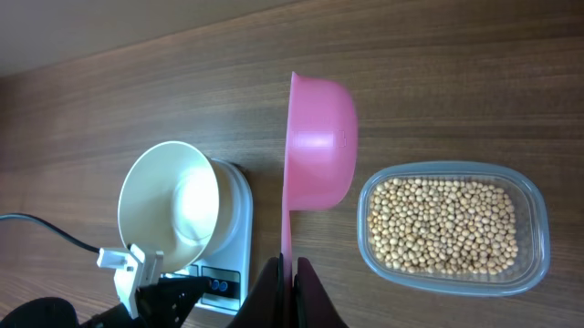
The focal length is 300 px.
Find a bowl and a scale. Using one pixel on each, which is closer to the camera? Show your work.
Bowl: at (509, 282), depth ≈ 25.8 cm
Scale: at (224, 265), depth ≈ 41.7 cm
Depths: 25.8 < 41.7
Answer: bowl
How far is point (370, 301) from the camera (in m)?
0.356
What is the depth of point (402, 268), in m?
0.292
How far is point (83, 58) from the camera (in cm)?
68.8
